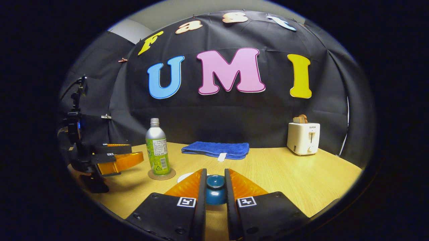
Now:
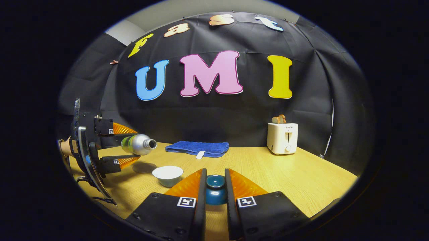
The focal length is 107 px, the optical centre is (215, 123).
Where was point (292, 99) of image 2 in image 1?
[312, 98]
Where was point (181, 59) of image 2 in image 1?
[198, 55]
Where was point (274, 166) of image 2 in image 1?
[297, 167]
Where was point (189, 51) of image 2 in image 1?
[206, 47]
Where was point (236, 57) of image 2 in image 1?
[256, 54]
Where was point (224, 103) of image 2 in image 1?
[245, 102]
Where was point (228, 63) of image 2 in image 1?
[248, 60]
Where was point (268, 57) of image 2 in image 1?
[288, 55]
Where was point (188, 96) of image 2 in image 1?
[207, 94]
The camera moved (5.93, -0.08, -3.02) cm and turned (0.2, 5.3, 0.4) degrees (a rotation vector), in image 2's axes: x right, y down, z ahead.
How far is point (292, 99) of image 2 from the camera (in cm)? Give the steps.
Same point in image 1: (312, 98)
Lens distortion: too large to triangulate
Depth ~ 46.7 cm
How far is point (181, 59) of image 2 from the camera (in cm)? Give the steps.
Same point in image 1: (198, 55)
Lens distortion: too large to triangulate
Depth ~ 55.2 cm
